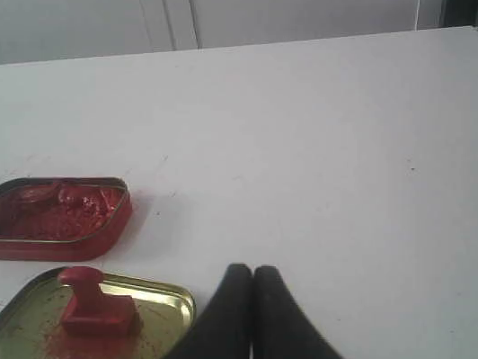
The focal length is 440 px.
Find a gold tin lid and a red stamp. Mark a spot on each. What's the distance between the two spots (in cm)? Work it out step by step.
Gold tin lid: at (160, 298), depth: about 30.4 cm
Red stamp: at (92, 307), depth: about 29.1 cm
Difference across the image: about 4.1 cm
Depth difference = 30.4 - 29.1 = 1.3 cm
Distance = sqrt(difference across the image^2 + depth difference^2) = sqrt(4.1^2 + 1.3^2) = 4.3 cm
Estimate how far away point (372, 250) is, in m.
0.320
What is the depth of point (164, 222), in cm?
36.5
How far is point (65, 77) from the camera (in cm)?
62.9
